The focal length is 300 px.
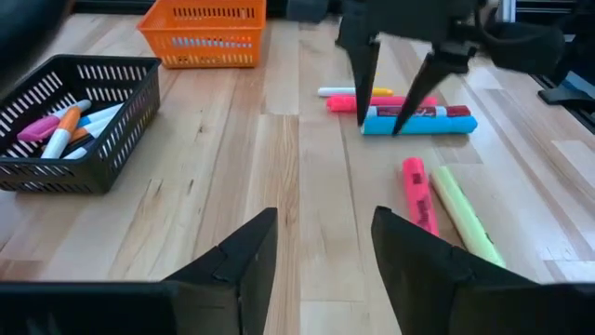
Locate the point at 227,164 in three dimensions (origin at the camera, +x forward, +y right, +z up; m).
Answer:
(0.277, -0.066, 0.006)

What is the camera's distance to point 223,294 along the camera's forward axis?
0.168 ft

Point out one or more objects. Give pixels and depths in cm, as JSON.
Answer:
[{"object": "thin white-and-yellow pen", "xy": [336, 91], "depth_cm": 35.5}, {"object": "blue marker", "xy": [418, 123], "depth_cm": 30.0}, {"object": "pink marker", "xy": [418, 194], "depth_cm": 23.6}]

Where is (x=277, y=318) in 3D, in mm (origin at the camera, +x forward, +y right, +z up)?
(186, -14, -92)

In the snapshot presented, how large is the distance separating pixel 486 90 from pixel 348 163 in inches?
9.26

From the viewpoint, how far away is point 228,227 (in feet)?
0.757

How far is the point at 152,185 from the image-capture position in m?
0.257

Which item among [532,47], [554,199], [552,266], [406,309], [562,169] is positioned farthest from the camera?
[562,169]

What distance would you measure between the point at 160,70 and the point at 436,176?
358 millimetres

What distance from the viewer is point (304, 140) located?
303mm

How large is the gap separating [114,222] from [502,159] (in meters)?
0.349

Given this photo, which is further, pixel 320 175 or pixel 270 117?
pixel 270 117

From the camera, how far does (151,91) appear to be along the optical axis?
297mm

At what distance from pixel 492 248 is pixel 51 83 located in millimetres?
415

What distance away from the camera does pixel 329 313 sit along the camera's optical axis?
0.619 feet

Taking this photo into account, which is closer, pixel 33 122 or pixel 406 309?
pixel 406 309

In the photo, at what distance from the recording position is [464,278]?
0.196ft

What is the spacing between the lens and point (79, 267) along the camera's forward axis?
205 millimetres
